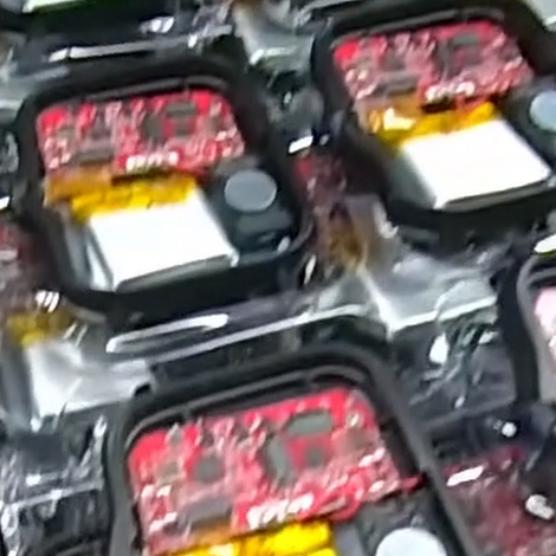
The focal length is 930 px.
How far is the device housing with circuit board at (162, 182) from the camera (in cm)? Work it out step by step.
Edge pixels: (15, 198), (304, 198)
Physical size: about 4.2 cm
Size in pixels = 304 - 15 = 289 px
Distance = focal length * physical size / size in pixels = 930 * 4.2 / 289 = 13.5 cm
